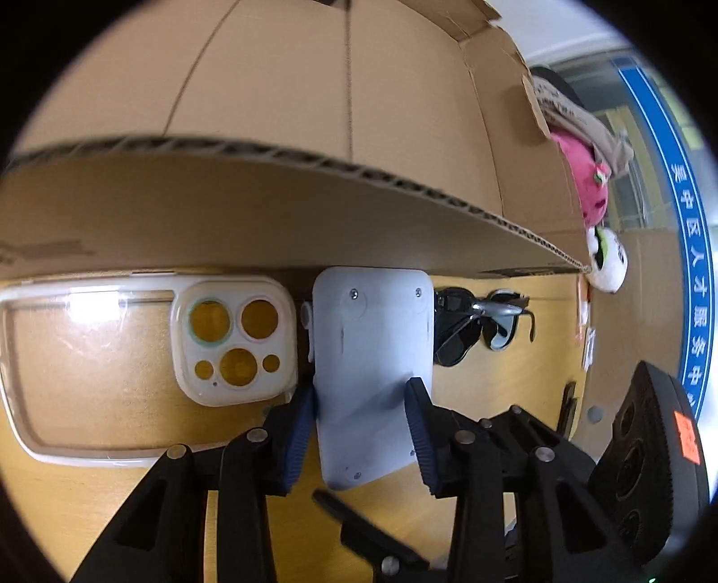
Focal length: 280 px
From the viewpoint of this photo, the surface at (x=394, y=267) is 0.117m away.
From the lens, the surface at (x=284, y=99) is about 0.106m away.
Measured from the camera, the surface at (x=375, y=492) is 0.154m away.
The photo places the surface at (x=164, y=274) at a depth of 0.084m.
